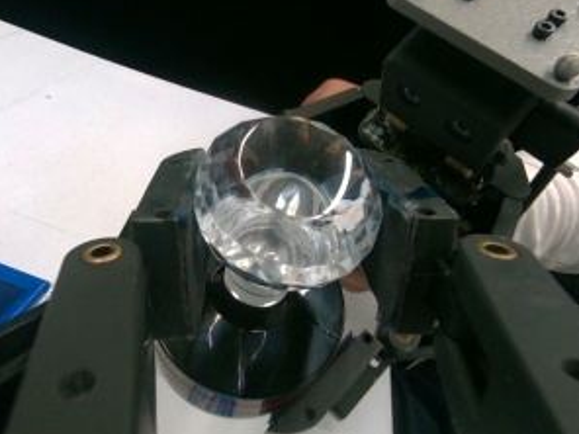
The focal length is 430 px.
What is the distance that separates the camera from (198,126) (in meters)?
0.424

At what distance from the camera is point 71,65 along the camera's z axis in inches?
17.55

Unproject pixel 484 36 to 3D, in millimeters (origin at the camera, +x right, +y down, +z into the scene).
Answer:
(48, -45, 108)

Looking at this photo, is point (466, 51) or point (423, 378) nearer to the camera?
point (466, 51)

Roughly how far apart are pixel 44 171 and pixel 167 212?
27.4 cm

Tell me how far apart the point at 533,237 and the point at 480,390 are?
23.9 cm

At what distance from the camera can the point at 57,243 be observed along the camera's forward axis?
25.1 cm

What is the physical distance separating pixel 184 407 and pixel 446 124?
170 mm

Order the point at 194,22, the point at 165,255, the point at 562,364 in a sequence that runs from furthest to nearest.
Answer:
the point at 194,22 > the point at 165,255 > the point at 562,364

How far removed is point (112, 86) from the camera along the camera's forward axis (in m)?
0.435

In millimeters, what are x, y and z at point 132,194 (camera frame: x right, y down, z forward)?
(-118, -17, 310)

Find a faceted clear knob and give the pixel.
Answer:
[286, 208]

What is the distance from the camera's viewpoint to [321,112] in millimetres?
164

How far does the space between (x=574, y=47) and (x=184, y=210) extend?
0.099m

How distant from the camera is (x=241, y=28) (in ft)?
2.500

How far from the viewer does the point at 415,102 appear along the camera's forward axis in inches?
5.28

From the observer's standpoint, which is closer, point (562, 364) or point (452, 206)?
point (562, 364)

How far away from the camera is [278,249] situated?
0.264 feet
